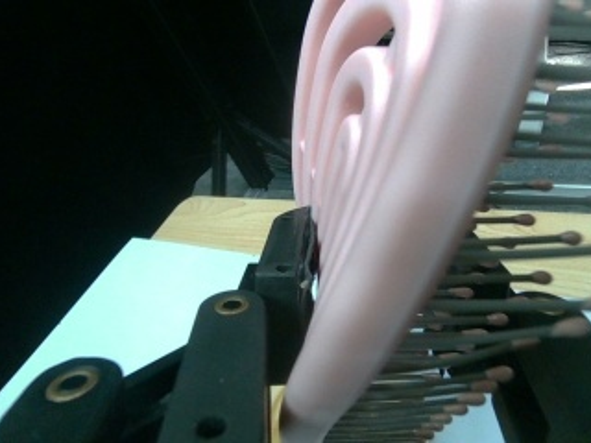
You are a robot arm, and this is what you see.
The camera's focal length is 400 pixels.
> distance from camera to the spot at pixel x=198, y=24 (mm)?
Approximately 1249 millimetres.
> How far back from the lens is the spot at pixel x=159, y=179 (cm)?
The depth is 129.6 centimetres.
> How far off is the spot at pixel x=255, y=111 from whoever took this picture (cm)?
Looks like 145.1 centimetres.
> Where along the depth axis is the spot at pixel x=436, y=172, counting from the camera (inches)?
Its depth is about 1.6 inches.
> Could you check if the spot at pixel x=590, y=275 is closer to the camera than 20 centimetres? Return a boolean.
False
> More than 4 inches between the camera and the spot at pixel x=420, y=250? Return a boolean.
False
